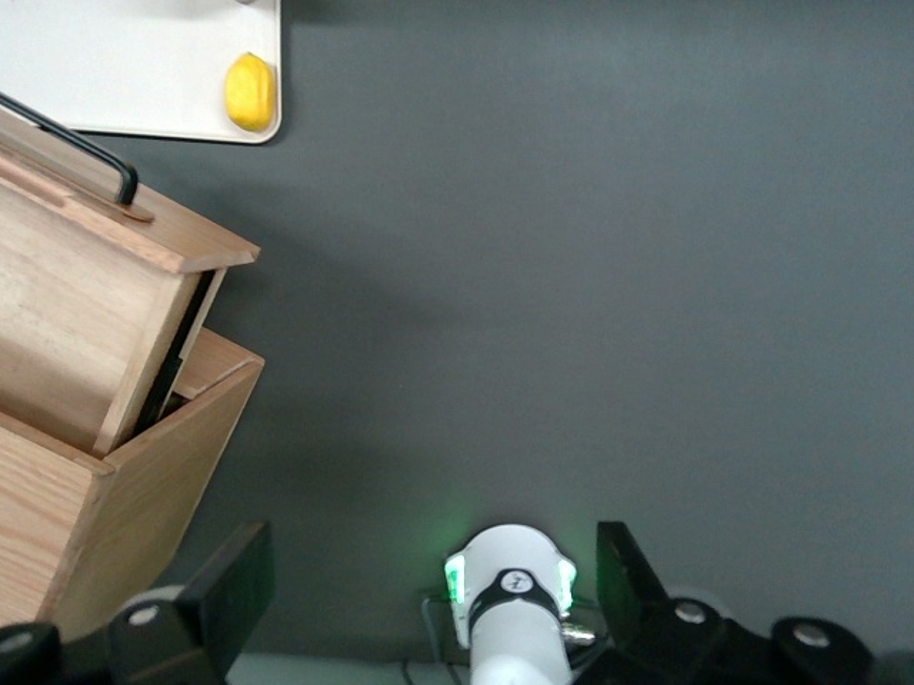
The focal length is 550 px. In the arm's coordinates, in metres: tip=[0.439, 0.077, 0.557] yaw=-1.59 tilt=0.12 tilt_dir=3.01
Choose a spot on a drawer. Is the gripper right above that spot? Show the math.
Drawer: at (87, 300)
Going straight down, the gripper lands at: (463, 276)
Offset right in the image: about -0.299 m
Offset up in the image: about 0.021 m (as if seen from straight overhead; perspective puts the point's pixel below the landing spot)
Image right, in the arm's axes = (cos(yaw), sin(yaw)) = (cos(-1.59), sin(-1.59)) = (-0.019, -1.000)
Image up, in the arm's axes = (-sin(yaw), cos(yaw)) = (1.000, -0.019)
Move = offset right * image right + offset up * image up = -0.299 * (-0.019, -1.000) + 0.021 * (1.000, -0.019) = (0.027, 0.299) m
Target = tip + move = (0.439, 0.077) + (0.027, 0.299) = (0.466, 0.376) m
Length of the move = sqrt(0.027^2 + 0.299^2) = 0.300 m
Lined up (within 0.02 m)? 0.300 >= 0.02, so no
